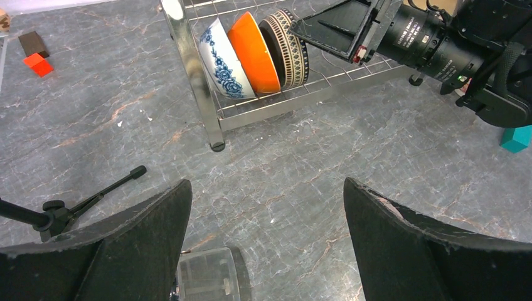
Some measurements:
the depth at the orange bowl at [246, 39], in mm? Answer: Estimated at 339 millimeters.
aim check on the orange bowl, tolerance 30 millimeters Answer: Nope.
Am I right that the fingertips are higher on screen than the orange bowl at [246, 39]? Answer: Nope.
